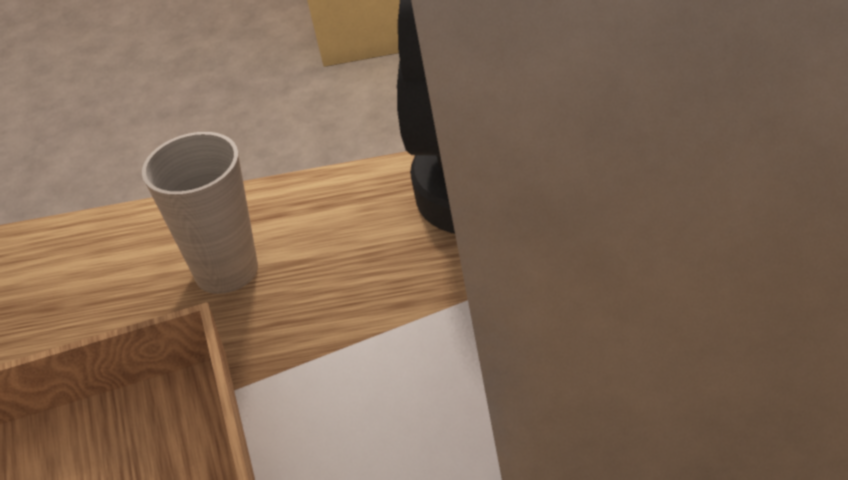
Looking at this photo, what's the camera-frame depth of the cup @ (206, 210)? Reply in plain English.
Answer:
It's about 1077 millimetres away.
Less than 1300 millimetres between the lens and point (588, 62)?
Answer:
Yes.
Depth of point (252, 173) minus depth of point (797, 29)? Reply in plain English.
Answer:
2160 millimetres more distance.
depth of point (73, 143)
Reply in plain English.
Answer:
Its depth is about 2963 millimetres.
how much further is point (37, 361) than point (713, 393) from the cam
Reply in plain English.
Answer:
250 millimetres.
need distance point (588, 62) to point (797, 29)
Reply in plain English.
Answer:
roughly 92 millimetres
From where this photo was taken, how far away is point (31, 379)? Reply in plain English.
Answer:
I'd say 1051 millimetres.
